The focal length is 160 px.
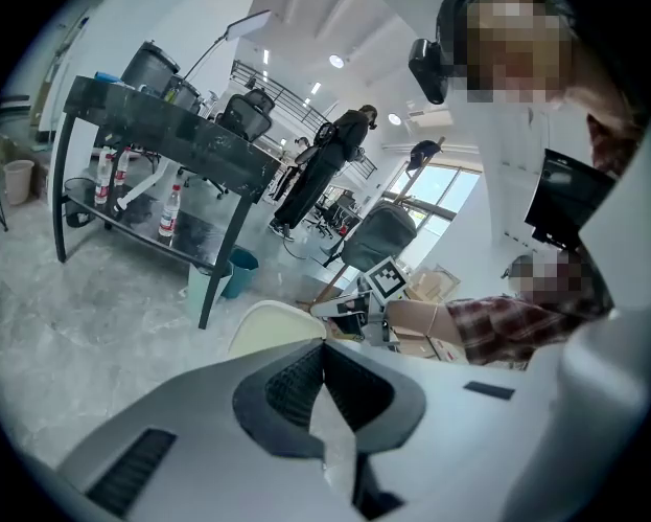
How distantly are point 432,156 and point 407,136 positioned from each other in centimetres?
655.8

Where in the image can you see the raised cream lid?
[263, 328]

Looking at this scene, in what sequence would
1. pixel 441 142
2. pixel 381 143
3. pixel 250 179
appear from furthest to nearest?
pixel 381 143 → pixel 441 142 → pixel 250 179

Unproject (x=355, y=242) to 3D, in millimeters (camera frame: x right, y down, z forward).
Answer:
(169, -105, 867)

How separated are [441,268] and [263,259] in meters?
4.032

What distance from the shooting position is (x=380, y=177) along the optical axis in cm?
619.2

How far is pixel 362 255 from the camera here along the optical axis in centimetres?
91.5

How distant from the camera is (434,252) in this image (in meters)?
3.693

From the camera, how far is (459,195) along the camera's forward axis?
3.790 metres

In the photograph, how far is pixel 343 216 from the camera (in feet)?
12.217

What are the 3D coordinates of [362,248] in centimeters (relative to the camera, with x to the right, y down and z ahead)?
(20.7, -7.1, 88.1)

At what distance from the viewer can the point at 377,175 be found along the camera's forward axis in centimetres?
633.5

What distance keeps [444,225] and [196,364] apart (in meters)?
5.553

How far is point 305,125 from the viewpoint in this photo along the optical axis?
16.336 feet

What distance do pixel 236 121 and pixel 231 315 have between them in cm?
169.8

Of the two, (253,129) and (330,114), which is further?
(330,114)

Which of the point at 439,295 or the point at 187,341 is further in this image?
the point at 439,295

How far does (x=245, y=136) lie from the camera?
48.66 inches
